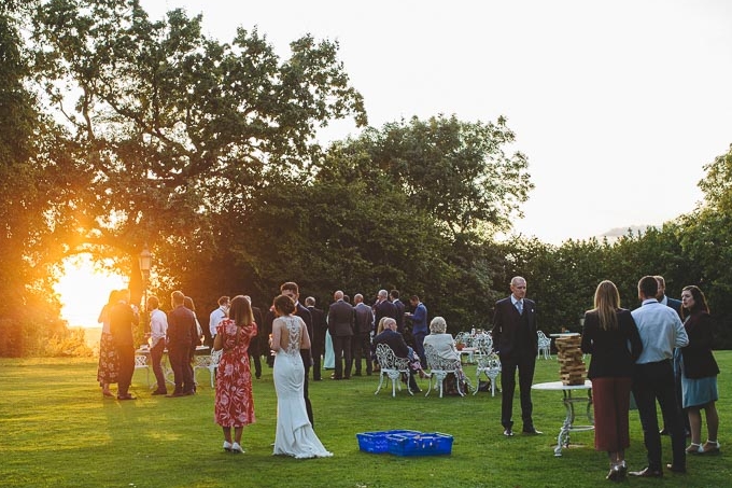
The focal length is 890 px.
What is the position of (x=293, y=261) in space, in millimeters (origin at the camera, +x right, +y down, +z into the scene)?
(-2733, 642, 33663)

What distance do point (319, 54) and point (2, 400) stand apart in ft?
64.8

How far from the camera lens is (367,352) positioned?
2220 cm

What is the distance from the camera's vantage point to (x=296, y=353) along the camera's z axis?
33.7 feet

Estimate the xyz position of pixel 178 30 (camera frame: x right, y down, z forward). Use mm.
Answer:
(-6665, -7572, 31499)

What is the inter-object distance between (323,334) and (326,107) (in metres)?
12.1

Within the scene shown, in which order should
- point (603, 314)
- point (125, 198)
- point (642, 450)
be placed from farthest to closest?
point (125, 198)
point (642, 450)
point (603, 314)

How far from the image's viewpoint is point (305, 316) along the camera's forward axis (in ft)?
61.2

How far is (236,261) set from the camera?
32.7 meters

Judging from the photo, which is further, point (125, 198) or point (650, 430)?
point (125, 198)

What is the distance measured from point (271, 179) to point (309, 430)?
23.9 meters

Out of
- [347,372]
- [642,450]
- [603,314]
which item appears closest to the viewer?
[603,314]

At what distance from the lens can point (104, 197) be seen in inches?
1208

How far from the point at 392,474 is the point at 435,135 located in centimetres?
3657

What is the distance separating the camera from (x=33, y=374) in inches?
972

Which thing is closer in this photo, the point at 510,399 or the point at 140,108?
the point at 510,399

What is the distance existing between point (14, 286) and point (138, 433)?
25.2 metres

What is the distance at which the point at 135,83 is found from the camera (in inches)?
1261

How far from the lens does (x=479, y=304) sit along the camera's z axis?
40.0 metres

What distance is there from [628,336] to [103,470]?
5.39m

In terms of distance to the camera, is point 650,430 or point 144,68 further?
point 144,68

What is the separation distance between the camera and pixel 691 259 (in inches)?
1514

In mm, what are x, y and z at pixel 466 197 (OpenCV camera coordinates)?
(5004, -2301, 43870)
